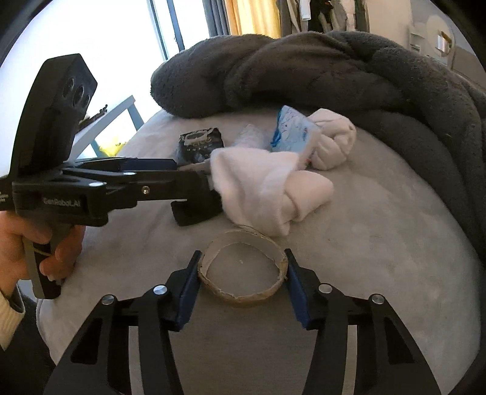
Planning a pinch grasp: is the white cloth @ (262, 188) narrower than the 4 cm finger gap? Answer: No
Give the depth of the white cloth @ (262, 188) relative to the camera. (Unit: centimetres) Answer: Approximately 11.0 cm.
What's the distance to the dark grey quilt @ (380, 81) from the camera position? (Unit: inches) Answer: It's 7.0 in away.
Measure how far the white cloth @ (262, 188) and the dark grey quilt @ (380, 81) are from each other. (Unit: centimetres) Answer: About 27.7 cm apart.
